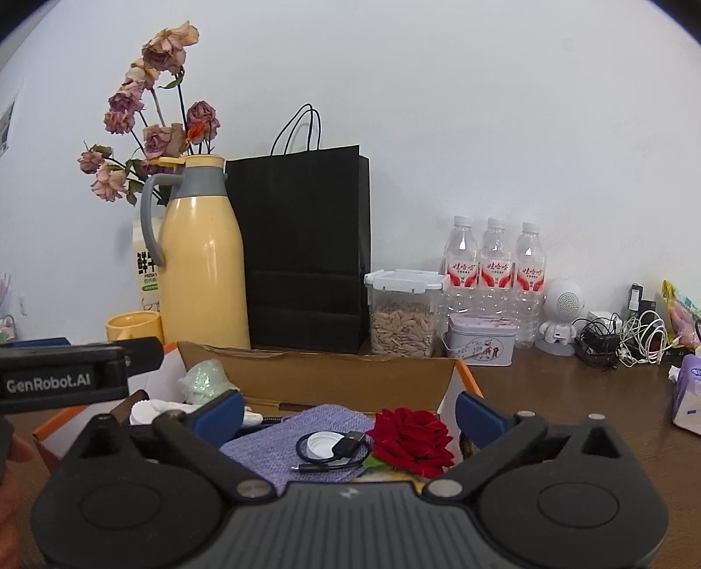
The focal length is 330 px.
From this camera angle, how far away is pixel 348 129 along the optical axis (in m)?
0.545

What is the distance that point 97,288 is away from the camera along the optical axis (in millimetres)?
780

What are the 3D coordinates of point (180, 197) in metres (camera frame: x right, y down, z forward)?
(-0.240, -0.168, 0.392)

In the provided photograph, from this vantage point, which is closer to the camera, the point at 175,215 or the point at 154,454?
the point at 154,454

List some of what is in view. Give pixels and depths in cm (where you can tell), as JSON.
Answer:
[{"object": "black cable", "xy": [345, 446]}, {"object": "red rose", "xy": [412, 440], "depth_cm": 18.0}, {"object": "small white lid", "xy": [322, 442], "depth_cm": 20.1}, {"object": "white robot speaker", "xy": [562, 315], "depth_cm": 49.8}, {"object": "purple cloth", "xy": [295, 434], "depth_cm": 22.4}]

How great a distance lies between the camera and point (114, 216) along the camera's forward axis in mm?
704

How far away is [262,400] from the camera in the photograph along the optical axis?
36.1cm

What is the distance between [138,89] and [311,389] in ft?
1.782

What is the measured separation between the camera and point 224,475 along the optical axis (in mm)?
59

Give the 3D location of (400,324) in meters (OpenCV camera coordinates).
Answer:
(0.074, 0.012, 0.484)

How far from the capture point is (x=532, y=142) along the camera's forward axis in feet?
1.573

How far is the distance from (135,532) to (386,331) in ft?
1.538

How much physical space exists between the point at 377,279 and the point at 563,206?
39.7 cm

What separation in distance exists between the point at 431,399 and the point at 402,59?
1.990 feet

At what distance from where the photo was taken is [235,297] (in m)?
0.454

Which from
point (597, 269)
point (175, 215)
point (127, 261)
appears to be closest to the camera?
point (175, 215)

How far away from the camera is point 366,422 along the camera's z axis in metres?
0.240

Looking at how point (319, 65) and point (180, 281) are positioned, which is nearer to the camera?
point (180, 281)
